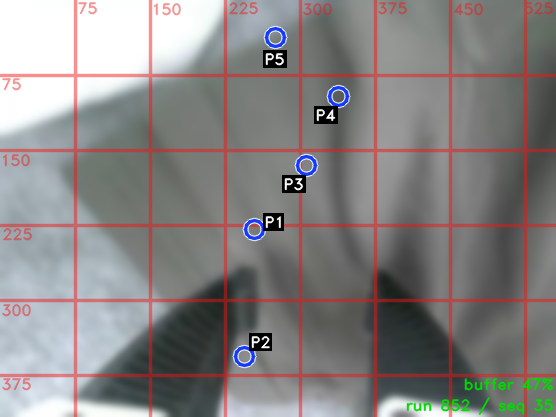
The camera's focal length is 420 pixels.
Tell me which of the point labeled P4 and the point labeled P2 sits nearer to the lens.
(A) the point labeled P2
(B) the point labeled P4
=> (B) the point labeled P4
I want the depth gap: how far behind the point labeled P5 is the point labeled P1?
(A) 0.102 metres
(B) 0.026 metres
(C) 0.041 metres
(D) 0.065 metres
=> (B) 0.026 metres
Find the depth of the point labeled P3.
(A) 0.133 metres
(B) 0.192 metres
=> (A) 0.133 metres
